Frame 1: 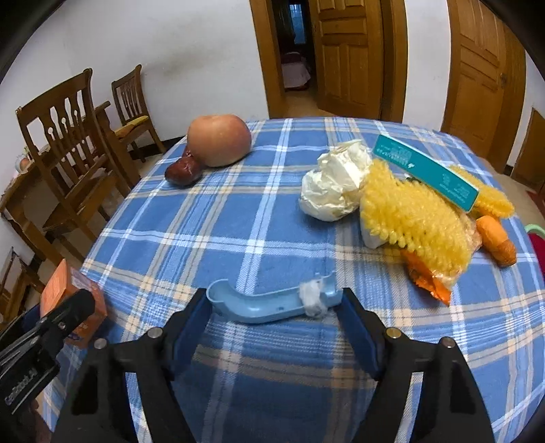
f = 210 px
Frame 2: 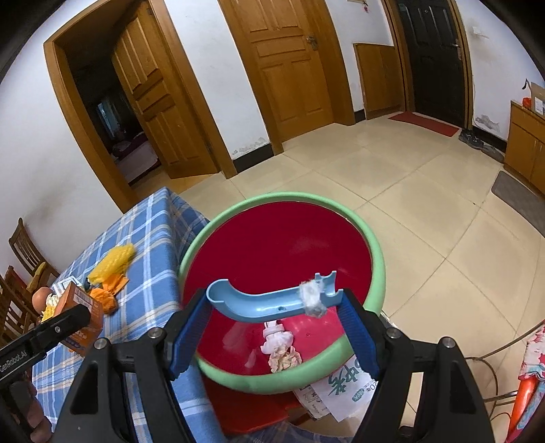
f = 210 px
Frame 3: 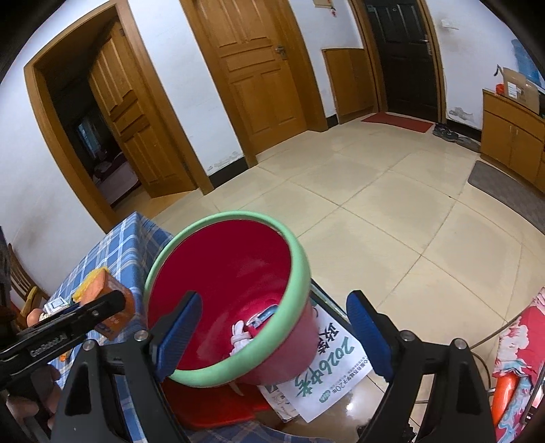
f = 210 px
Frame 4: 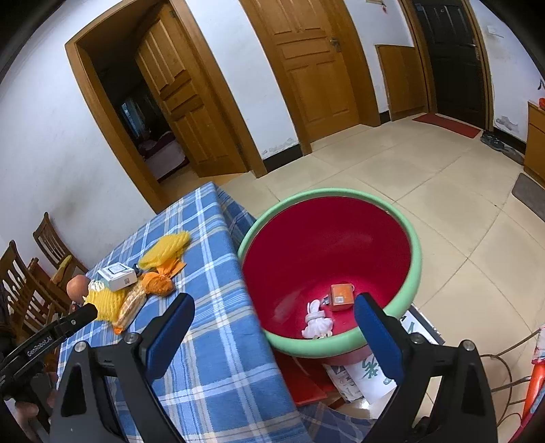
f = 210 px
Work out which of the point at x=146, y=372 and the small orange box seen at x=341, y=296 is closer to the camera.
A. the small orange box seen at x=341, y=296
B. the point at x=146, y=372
B
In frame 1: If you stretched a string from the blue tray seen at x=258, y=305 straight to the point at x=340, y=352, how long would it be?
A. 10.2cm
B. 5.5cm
B
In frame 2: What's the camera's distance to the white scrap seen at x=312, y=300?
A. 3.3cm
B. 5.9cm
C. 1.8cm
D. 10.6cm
D
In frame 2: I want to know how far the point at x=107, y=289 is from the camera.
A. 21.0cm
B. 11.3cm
A
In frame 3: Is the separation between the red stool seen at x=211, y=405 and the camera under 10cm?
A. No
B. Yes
A
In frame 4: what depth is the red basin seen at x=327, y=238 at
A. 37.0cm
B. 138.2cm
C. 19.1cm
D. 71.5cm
A
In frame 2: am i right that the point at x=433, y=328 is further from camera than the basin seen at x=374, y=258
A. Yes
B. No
A
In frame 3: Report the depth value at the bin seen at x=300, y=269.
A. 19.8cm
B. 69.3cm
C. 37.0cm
A
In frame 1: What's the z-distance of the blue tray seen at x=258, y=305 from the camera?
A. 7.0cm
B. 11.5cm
B
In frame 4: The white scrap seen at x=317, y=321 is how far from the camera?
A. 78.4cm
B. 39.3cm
B
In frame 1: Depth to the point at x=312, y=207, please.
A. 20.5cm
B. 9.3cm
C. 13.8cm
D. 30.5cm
C
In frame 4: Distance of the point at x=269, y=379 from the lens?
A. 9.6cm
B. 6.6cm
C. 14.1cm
C
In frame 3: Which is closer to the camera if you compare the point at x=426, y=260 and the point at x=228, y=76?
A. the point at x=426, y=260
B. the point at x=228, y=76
A
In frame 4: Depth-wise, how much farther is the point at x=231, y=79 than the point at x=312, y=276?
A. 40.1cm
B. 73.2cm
B
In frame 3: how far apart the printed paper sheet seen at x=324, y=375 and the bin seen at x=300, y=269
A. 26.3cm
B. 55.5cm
A
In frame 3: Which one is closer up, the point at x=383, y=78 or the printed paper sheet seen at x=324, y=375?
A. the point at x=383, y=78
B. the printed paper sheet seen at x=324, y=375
B
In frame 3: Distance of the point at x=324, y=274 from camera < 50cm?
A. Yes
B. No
B
